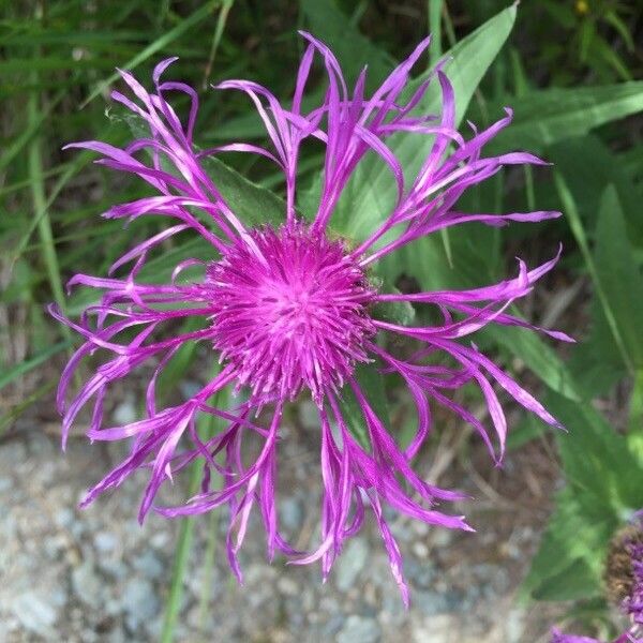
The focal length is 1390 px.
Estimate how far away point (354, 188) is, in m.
0.153
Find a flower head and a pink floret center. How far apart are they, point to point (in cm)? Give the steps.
Flower head: pixel (296, 308), depth ≈ 14.3 cm
Pink floret center: pixel (290, 311), depth ≈ 14.4 cm
Offset in the image plane ≈ 0.1 cm
Depth offset = 14.4 - 14.3 = 0.1 cm
Straight-line distance = √(offset in the image plane² + depth offset²) = √(0.1² + 0.1²) = 0.1 cm
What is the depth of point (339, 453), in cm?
14.6
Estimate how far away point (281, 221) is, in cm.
14.9
